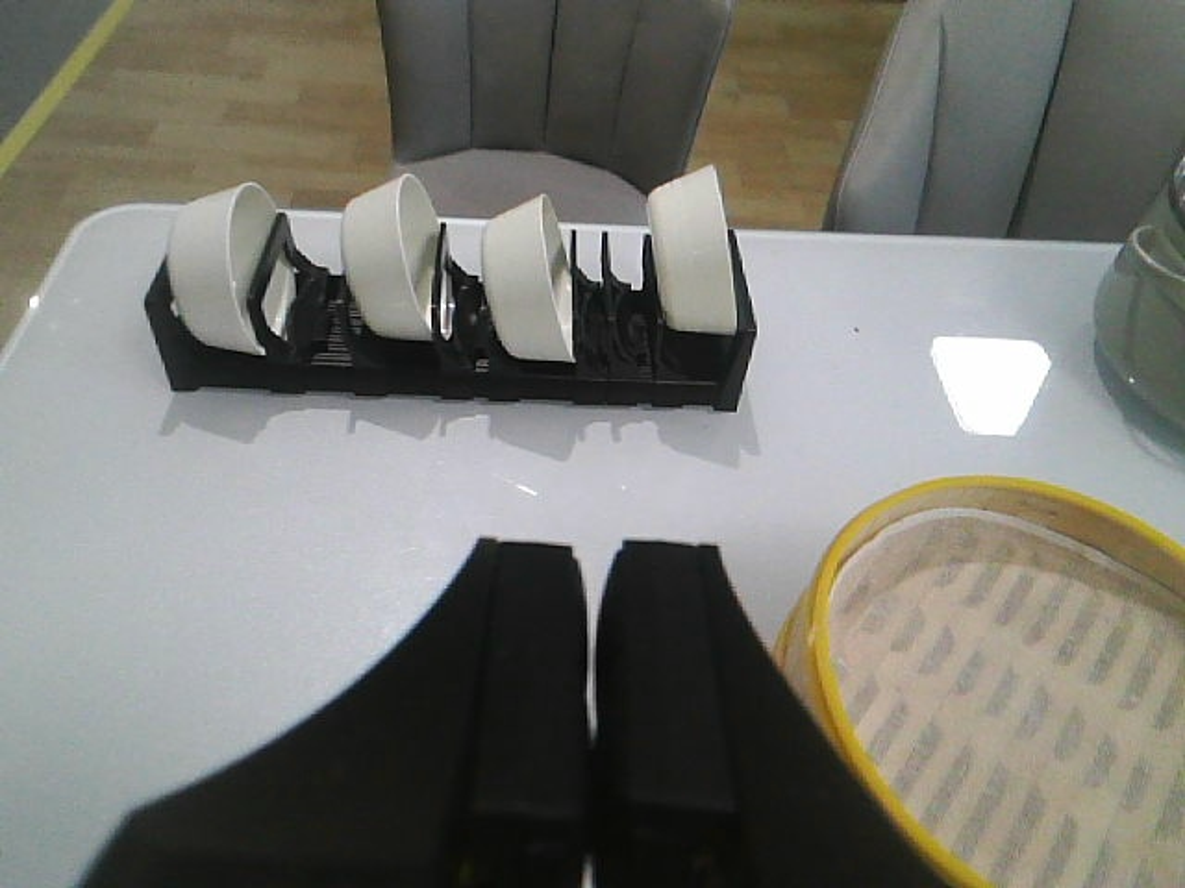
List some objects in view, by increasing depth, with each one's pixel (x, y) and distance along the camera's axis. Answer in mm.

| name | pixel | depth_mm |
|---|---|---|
| yellow-rimmed round basket | [1000, 661] | 428 |
| white bowl | [217, 241] | 585 |
| white bowl | [524, 261] | 593 |
| white bowl | [389, 232] | 596 |
| white bowl | [687, 221] | 601 |
| black dish rack | [626, 354] | 670 |
| gray chair | [1024, 119] | 961 |
| gray chair | [591, 106] | 1384 |

